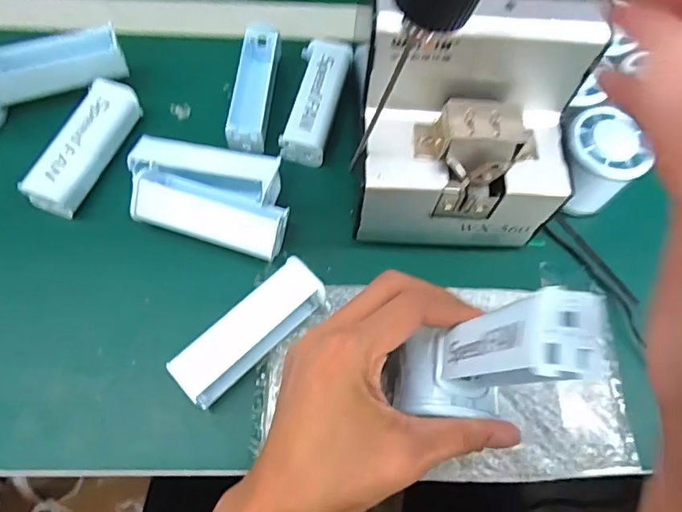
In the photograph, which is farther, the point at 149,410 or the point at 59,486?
the point at 59,486

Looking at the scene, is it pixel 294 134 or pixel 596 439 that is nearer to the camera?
pixel 596 439

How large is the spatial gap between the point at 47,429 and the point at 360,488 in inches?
7.80

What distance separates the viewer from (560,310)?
18.3 cm

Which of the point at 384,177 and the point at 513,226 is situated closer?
the point at 384,177

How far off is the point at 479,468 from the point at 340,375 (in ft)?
0.412

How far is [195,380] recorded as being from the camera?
0.291 m

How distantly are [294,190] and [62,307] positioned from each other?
7.08 inches

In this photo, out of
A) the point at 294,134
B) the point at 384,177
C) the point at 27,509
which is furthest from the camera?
the point at 27,509

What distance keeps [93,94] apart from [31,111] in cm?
7.2

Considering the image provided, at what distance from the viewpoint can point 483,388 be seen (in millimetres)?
269

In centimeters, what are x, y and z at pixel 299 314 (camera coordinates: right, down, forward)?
(-2.7, 3.7, 32.2)

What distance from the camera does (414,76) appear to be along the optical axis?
0.312 metres

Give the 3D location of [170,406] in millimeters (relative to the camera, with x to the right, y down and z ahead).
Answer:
(-104, 92, 308)

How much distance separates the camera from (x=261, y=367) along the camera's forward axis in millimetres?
326

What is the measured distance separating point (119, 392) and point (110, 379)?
10 mm

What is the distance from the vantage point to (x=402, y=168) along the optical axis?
29.9 cm

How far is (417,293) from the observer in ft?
0.840

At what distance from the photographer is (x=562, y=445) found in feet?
1.018

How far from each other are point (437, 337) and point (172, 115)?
0.273 m

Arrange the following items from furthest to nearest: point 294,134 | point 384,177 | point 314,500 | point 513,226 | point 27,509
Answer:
1. point 27,509
2. point 294,134
3. point 513,226
4. point 384,177
5. point 314,500

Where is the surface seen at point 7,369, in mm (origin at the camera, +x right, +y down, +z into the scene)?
(-219, 74, 332)

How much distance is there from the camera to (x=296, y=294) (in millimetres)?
315
